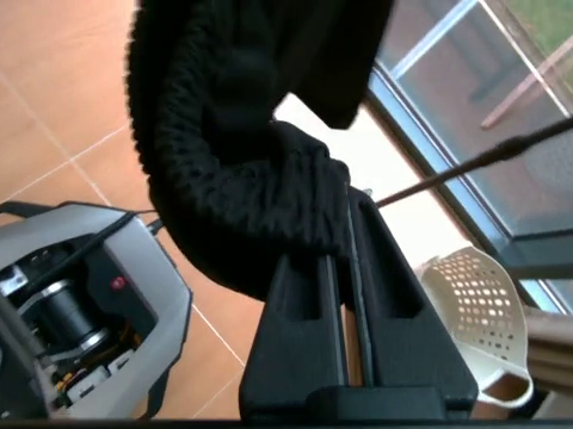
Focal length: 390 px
Could you estimate how far the spot at pixel x=518, y=227 is from the camera? Report lengths in cm. A rough figure will do.
About 142 cm.
Could you estimate how far the spot at pixel x=100, y=38 is from the camera? Report lengths in cm. A rough figure will do.
About 129 cm.
Could you estimate how far the spot at pixel x=202, y=406 is from the camera? Report lengths in cm. A rough figure will do.
About 118 cm.
Could you estimate how far the spot at pixel x=124, y=279 is from the camera? Report lengths in cm. A rough figure will do.
About 94 cm.
Could you estimate how far the spot at pixel x=5, y=355 is from the camera? Report lengths in cm. A rough figure will do.
About 35 cm.
